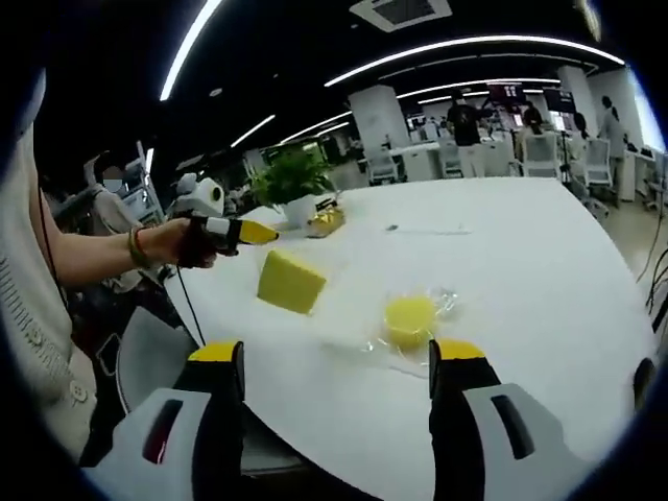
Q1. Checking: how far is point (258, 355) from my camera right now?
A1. 14.0 inches

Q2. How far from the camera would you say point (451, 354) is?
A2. 3.2 inches

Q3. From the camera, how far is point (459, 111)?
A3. 79.5 inches

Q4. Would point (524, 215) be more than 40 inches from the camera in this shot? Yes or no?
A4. No

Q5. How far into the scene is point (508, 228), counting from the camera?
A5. 17.7 inches

